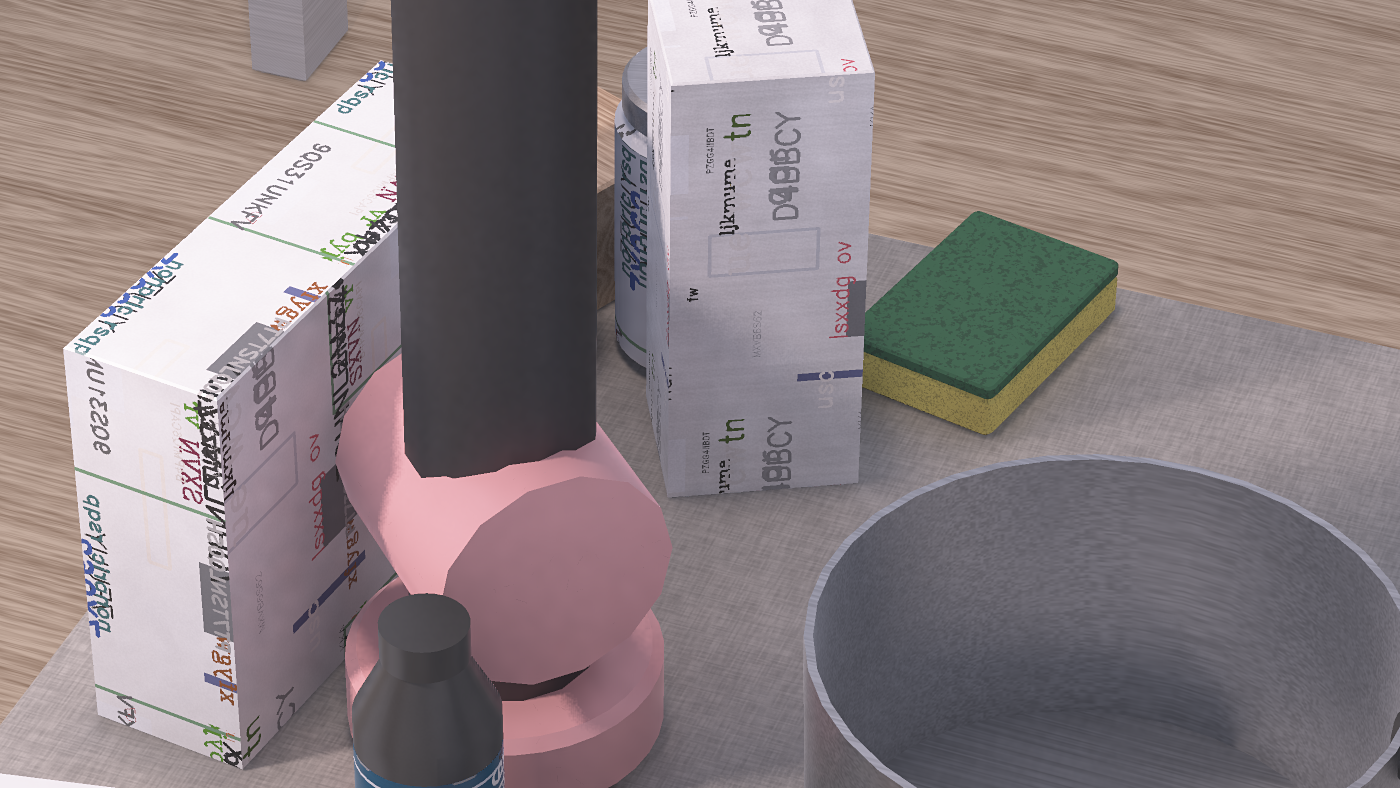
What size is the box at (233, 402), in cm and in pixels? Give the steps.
Real size ≈ 19.8 cm
Edge pixels: (227, 200), (245, 765)
Size in pixels = sqrt((245 - 227)^2 + (765 - 200)^2) = 565 px
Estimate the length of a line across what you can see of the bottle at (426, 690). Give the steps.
Real size ≈ 4.5 cm
Edge pixels: (359, 690), (497, 690)
Size in pixels = 497 - 359 = 138 px
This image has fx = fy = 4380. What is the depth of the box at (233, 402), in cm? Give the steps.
Distance from the camera = focal length * real size / size in pixels = 4380 * 19.8 / 565 = 153.5 cm
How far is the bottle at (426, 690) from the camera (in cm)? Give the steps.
Distance from the camera = focal length * real size / size in pixels = 4380 * 4.5 / 138 = 142.8 cm
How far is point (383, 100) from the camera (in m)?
1.582
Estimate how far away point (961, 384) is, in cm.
168.6
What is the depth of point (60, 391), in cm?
318.3
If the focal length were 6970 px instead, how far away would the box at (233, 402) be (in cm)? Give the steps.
Distance from the camera = focal length * real size / size in pixels = 6970 * 19.8 / 565 = 244.3 cm
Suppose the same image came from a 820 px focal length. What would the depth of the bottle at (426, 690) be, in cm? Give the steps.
Distance from the camera = focal length * real size / size in pixels = 820 * 4.5 / 138 = 26.7 cm
